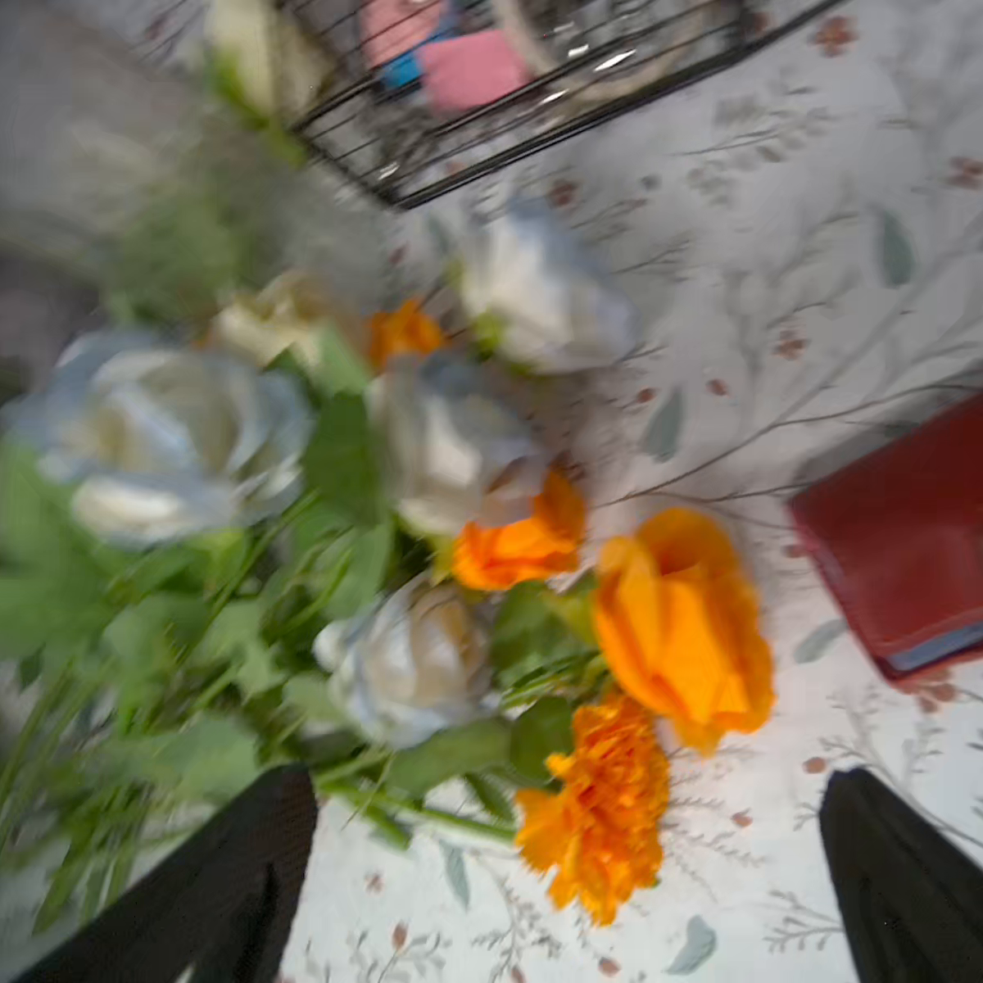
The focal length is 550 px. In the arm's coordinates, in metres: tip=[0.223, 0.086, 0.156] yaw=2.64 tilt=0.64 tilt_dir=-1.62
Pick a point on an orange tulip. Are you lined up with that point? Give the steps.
Orange tulip: at (675, 612)
Going straight down, the gripper lands at: (664, 673)
Error right in the picture ≈ 0.004 m
Error up in the picture ≈ 0.019 m
Picture right, in the arm's axes = (cos(yaw), sin(yaw)) = (cos(2.64), sin(2.64)) = (-0.877, 0.481)
Picture up, in the arm's axes = (-sin(yaw), cos(yaw)) = (-0.481, -0.877)
Move = error right * picture right + error up * picture up = 0.004 * (-0.877, 0.481) + 0.019 * (-0.481, -0.877) = (-0.013, -0.015) m
New position = tip + move = (0.223, 0.086) + (-0.013, -0.015) = (0.210, 0.071) m
Length of the move = sqrt((-0.013)^2 + (-0.015)^2) = 0.01985 m
Lined up (within 0.02 m)? 0.01985 < 0.02, so yes
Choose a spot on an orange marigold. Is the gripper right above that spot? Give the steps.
Orange marigold: at (588, 831)
Going straight down, the gripper lands at: (664, 673)
Error right in the picture ≈ -0.031 m
Error up in the picture ≈ -0.057 m
Picture right, in the arm's axes = (cos(yaw), sin(yaw)) = (cos(2.64), sin(2.64)) = (-0.877, 0.481)
Picture up, in the arm's axes = (-sin(yaw), cos(yaw)) = (-0.481, -0.877)
Move = error right * picture right + error up * picture up = -0.031 * (-0.877, 0.481) + (-0.057) * (-0.481, -0.877) = (0.055, 0.035) m
New position = tip + move = (0.223, 0.086) + (0.055, 0.035) = (0.278, 0.121) m
Length of the move = sqrt(0.055^2 + 0.035^2) = 0.065 m
Lined up (within 0.02 m)? 0.065 >= 0.02, so no
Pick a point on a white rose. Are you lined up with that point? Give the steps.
White rose: at (408, 667)
Going straight down, the gripper lands at: (664, 673)
Error right in the picture ≈ -0.094 m
Error up in the picture ≈ -0.003 m
Picture right, in the arm's axes = (cos(yaw), sin(yaw)) = (cos(2.64), sin(2.64)) = (-0.877, 0.481)
Picture up, in the arm's axes = (-sin(yaw), cos(yaw)) = (-0.481, -0.877)
Move = error right * picture right + error up * picture up = -0.094 * (-0.877, 0.481) + (-0.003) * (-0.481, -0.877) = (0.084, -0.043) m
New position = tip + move = (0.223, 0.086) + (0.084, -0.043) = (0.307, 0.043) m
Length of the move = sqrt(0.084^2 + (-0.043)^2) = 0.094 m
Lined up (within 0.02 m)? 0.094 >= 0.02, so no
